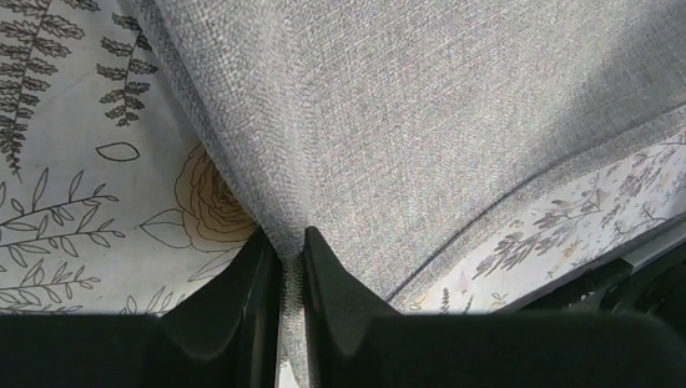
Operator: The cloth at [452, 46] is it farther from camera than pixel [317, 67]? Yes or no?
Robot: Yes.
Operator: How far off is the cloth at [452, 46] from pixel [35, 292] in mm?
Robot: A string stretched from pixel [35, 292] to the cloth at [452, 46] would measure 126 millimeters.
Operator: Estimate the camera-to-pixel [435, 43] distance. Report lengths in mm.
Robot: In camera coordinates, pixel [435, 43] has a depth of 152 millimeters.
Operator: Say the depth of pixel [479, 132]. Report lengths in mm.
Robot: Pixel [479, 132] is at a depth of 188 millimeters.
